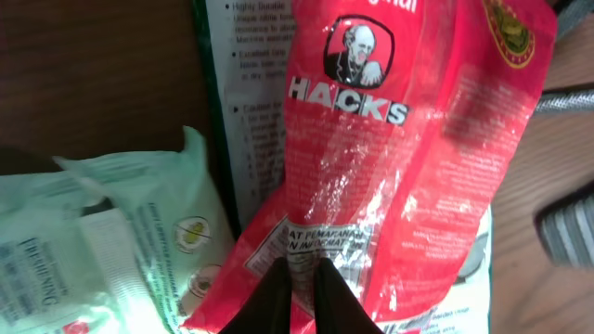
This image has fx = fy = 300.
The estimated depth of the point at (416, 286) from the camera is 105 mm.
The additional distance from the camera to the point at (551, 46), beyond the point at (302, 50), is 27 mm.
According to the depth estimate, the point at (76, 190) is 90 mm from the camera.
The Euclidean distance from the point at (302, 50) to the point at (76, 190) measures 78 mm.
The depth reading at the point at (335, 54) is 79 mm.
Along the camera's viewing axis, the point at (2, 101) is 94 mm out.
